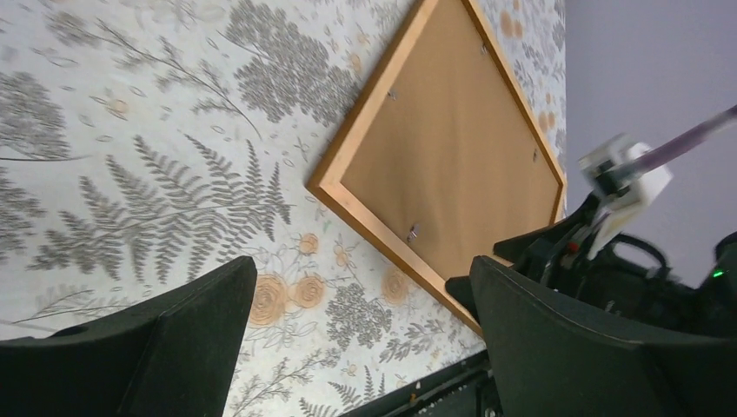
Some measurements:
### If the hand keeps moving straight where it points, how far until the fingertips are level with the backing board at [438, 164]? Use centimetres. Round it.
Estimated 23 cm.

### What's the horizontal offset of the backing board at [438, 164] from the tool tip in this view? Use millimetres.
It's 78 mm to the right.

